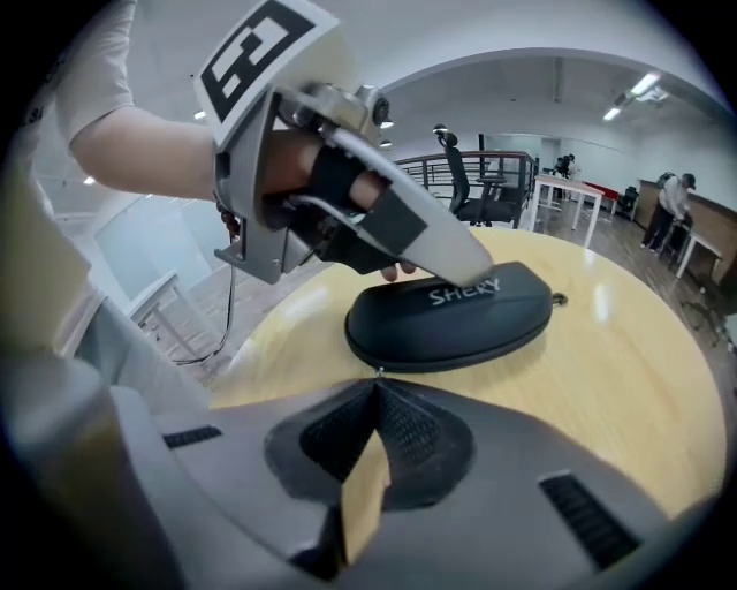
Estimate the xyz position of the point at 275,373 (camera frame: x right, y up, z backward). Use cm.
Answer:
(-9.2, -7.8, -14.3)

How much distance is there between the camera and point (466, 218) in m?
1.440

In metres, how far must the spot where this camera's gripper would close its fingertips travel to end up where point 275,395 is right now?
0.087

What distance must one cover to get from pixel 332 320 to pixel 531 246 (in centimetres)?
33.8

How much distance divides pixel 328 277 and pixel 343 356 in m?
0.146

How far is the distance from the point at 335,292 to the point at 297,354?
0.318 ft

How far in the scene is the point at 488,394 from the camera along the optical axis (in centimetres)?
10.0

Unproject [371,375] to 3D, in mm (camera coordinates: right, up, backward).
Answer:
(-1, -66, -131)

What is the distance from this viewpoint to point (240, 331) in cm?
145.4

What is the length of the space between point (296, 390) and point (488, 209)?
1.797m

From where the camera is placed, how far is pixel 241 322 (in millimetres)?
1566

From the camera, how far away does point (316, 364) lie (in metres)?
0.146

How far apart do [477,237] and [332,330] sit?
11.49 inches

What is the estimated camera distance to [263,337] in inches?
7.26

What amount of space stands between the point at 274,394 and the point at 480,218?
1761mm

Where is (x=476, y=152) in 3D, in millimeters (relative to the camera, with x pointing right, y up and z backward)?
(1210, 1637, -1538)

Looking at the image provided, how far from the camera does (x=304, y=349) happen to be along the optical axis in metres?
0.162

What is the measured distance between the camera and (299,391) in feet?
0.415

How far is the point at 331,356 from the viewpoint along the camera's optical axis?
151 millimetres
